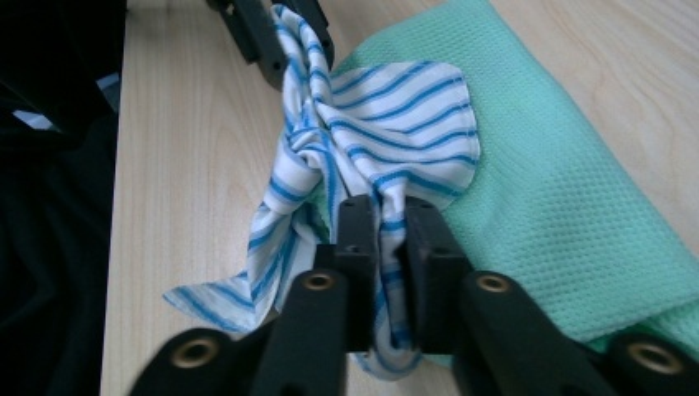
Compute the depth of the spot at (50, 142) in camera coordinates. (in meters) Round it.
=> 0.32
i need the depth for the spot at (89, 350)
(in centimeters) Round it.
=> 23
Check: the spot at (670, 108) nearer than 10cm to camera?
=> nope
